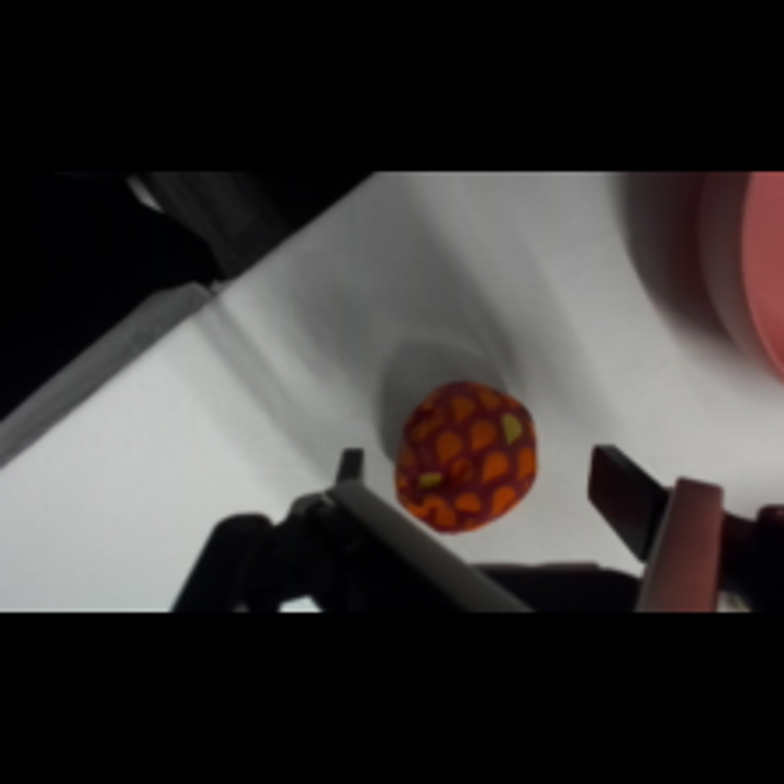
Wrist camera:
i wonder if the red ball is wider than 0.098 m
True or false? False
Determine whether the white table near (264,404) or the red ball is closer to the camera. Looks like the red ball.
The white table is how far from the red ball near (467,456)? Around 0.112 m, point to point.
